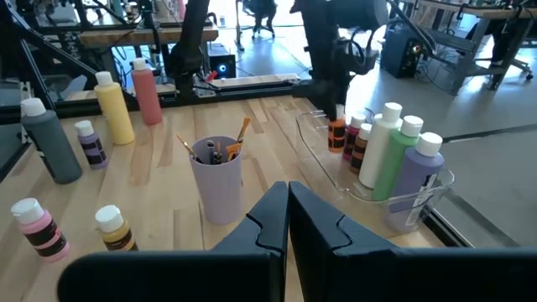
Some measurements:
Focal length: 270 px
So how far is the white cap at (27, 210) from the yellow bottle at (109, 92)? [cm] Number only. 29.4
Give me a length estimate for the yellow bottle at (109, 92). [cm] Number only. 16.6
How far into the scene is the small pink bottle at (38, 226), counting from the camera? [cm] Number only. 35.2
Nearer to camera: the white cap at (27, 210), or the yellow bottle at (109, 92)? white cap
